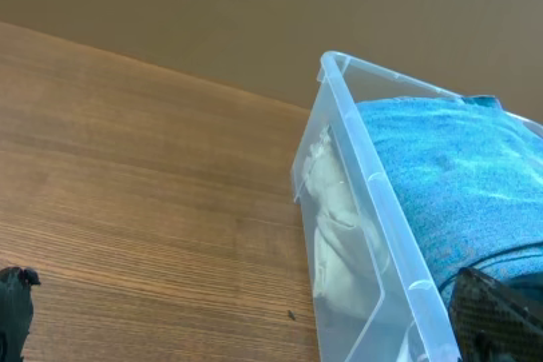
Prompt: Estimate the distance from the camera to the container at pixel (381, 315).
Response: 8.4 inches

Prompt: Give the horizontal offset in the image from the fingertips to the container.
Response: right 2.7 inches

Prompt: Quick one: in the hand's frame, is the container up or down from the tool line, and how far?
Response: down 4.0 inches

